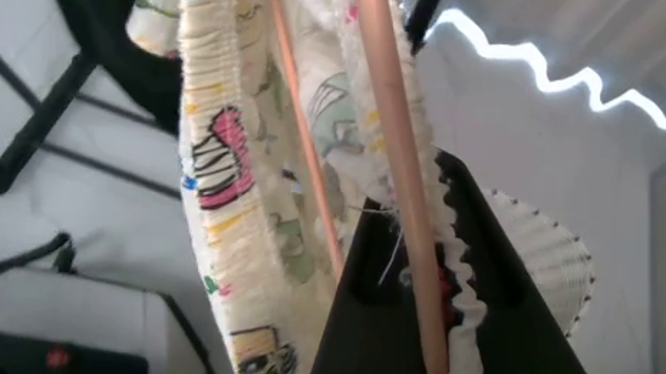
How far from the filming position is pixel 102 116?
1.16m

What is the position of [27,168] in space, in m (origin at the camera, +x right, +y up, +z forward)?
(-0.679, 0.043, 1.098)

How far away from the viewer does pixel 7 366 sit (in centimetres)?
76.4

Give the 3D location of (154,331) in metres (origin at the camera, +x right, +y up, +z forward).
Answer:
(-0.297, -0.243, 0.813)

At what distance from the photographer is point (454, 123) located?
1.28 m

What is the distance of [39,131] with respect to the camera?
1.11 m

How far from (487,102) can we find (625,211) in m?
0.51

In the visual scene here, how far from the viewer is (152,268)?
41.53 inches

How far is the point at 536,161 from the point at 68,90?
4.011 feet

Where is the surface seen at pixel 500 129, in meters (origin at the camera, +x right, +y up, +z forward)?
(0.485, 0.166, 1.293)

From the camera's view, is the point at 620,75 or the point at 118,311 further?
the point at 620,75

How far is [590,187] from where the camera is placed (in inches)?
49.82

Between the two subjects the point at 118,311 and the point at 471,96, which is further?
the point at 471,96

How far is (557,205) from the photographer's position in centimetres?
124.0

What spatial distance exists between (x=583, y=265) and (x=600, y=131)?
30.88 inches

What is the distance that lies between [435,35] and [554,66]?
38.3cm

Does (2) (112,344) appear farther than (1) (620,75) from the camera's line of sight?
No

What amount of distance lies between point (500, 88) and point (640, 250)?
2.017ft

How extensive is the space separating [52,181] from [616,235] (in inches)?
56.72

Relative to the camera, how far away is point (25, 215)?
1.06 m

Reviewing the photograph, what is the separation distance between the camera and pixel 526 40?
1310 mm
